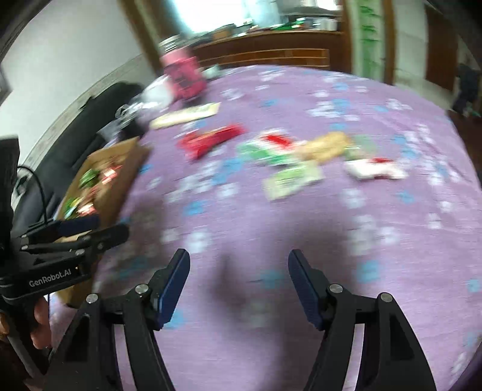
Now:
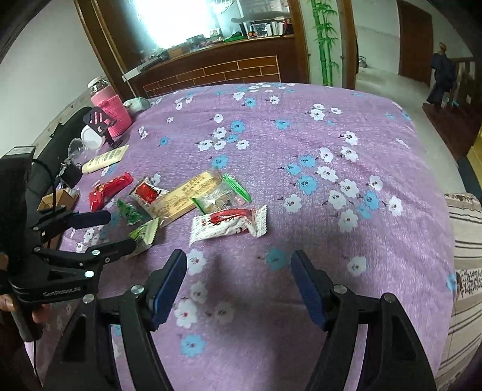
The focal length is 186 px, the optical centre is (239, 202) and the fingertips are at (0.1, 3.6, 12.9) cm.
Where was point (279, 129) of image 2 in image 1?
[375, 111]
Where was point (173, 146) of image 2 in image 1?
[281, 109]
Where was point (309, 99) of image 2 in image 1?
[386, 93]
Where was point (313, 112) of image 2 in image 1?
[392, 104]
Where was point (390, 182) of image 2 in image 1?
[450, 161]
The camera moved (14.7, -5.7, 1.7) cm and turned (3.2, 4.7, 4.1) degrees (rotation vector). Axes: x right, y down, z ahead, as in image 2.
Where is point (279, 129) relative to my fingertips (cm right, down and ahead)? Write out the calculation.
In image 1: (375, 111)
Lens distortion: too large to triangulate
Depth by eye ≈ 23.5 cm
Right of the camera ≈ 5.4 cm
Down from the camera ≈ -10.0 cm
From the fingertips = (right, down, depth) − fingertips = (5.4, -10.0, 23.5) − (0.1, 3.6, 12.9) = (5.3, -13.6, 10.6) cm
Between the fingers? no
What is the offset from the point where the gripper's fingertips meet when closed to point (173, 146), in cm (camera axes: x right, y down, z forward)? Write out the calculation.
In image 1: (281, 109)
Lens distortion: too large to triangulate
Depth by eye ≈ 27.8 cm
Right of the camera ≈ -10.6 cm
Down from the camera ≈ -9.1 cm
From the fingertips = (right, down, depth) − fingertips = (-10.6, -9.1, 27.8) − (0.1, 3.6, 12.9) = (-10.7, -12.7, 14.9) cm
Between the fingers? no
